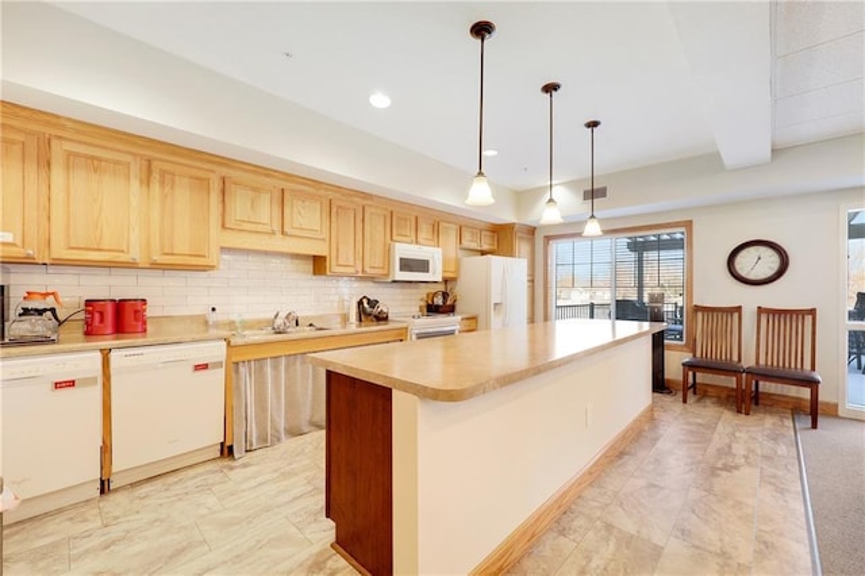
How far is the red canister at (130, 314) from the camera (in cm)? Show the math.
Endpoints: (132, 298), (132, 334)
Real span ≈ 23.9 cm
Span in the image = 334 − 298 = 36 px
Focal length ≈ 390 px
Depth = focal length × real span ÷ span in the image = 390 × 23.9 ÷ 36 = 258.9 cm
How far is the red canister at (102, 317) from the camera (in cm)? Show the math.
Endpoints: (100, 298), (100, 336)
Real span ≈ 23.8 cm
Span in the image = 336 − 298 = 38 px
Depth = focal length × real span ÷ span in the image = 390 × 23.8 ÷ 38 = 244.3 cm
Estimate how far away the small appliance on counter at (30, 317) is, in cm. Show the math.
Endpoints: (9, 322), (62, 321)
Real span ≈ 30.2 cm
Span in the image = √((62 − 9)² + (322 − 321)²) = 53 px
Depth = focal length × real span ÷ span in the image = 390 × 30.2 ÷ 53 = 222.2 cm
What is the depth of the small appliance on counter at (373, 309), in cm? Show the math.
Endpoints: (356, 311), (388, 311)
Real span ≈ 34.5 cm
Span in the image = 388 − 356 = 32 px
Depth = focal length × real span ÷ span in the image = 390 × 34.5 ÷ 32 = 420.5 cm
